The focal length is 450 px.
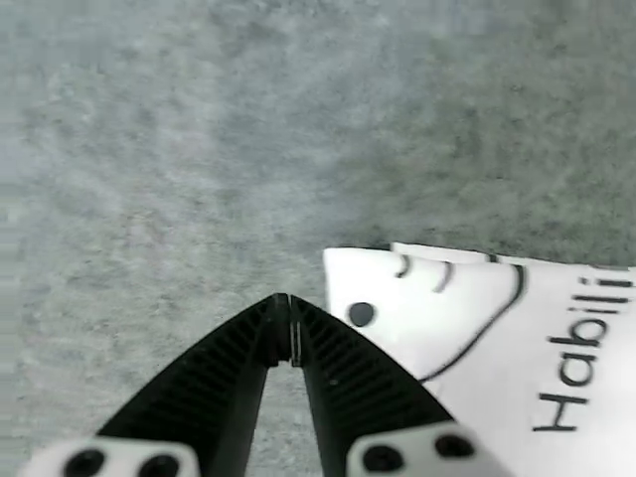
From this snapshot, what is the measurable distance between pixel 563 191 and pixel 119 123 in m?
0.160

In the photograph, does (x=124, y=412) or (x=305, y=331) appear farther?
(x=305, y=331)

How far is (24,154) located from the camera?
0.163m

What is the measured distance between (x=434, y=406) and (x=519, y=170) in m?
0.108

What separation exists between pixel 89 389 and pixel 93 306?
0.036 meters

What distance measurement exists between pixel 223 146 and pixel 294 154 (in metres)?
0.025

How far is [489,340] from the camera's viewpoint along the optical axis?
15.9 cm

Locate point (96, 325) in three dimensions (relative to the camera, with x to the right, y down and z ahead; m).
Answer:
(-0.081, 0.036, 0.176)

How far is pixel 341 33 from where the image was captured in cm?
15.2

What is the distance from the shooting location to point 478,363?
0.159 meters

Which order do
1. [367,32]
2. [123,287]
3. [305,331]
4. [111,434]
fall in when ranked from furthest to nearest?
[123,287]
[367,32]
[305,331]
[111,434]

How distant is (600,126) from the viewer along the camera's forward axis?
0.159 meters

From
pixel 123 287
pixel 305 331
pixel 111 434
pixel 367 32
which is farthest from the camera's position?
pixel 123 287

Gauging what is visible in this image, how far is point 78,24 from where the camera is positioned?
152 millimetres

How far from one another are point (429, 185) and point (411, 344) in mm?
57

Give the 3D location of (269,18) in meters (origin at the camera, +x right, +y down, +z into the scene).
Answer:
(-0.012, -0.071, 0.150)

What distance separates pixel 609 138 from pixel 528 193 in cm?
3.3

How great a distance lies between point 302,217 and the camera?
16.7cm

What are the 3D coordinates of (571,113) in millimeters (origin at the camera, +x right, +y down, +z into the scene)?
(93, -42, 159)

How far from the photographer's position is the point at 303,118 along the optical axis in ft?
0.520

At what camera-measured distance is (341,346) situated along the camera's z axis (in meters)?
0.107

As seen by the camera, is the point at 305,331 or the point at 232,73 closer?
the point at 305,331

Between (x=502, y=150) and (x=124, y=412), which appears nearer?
(x=124, y=412)
